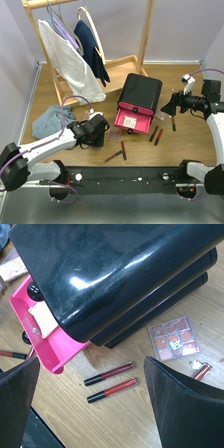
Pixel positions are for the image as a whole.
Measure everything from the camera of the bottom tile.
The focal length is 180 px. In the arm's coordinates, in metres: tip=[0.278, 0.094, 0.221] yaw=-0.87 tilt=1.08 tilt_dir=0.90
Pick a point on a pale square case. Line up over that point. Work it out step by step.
Pale square case: at (43, 320)
Where the gripper would land: (133, 364)
Error right in the image ≈ -0.146 m
Error up in the image ≈ 0.083 m
Image right, in the arm's axes = (cos(yaw), sin(yaw)) = (cos(-0.87), sin(-0.87)) = (0.645, -0.764)
Image up, in the arm's axes = (-sin(yaw), cos(yaw)) = (0.764, 0.645)
Move = error right × image right + error up × image up = -0.146 × (0.645, -0.764) + 0.083 × (0.764, 0.645) = (-0.031, 0.165) m
Goal = tip + move = (0.278, 0.094) + (-0.031, 0.165) = (0.247, 0.259) m
Distance to move = √((-0.031)² + 0.165²) = 0.168 m
Lined up before the move (within 0.02 m)? 0.168 ≥ 0.02, so no
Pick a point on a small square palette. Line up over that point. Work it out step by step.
Small square palette: at (173, 338)
Where the gripper would land: (133, 364)
Error right in the image ≈ 0.071 m
Error up in the image ≈ 0.044 m
Image right, in the arm's axes = (cos(yaw), sin(yaw)) = (cos(-0.87), sin(-0.87)) = (0.645, -0.764)
Image up, in the arm's axes = (-sin(yaw), cos(yaw)) = (0.764, 0.645)
Move = error right × image right + error up × image up = 0.071 × (0.645, -0.764) + 0.044 × (0.764, 0.645) = (0.079, -0.026) m
Goal = tip + move = (0.278, 0.094) + (0.079, -0.026) = (0.357, 0.068) m
Distance to move = √(0.079² + (-0.026)²) = 0.083 m
Lined up before the move (within 0.02 m)? 0.083 ≥ 0.02, so no
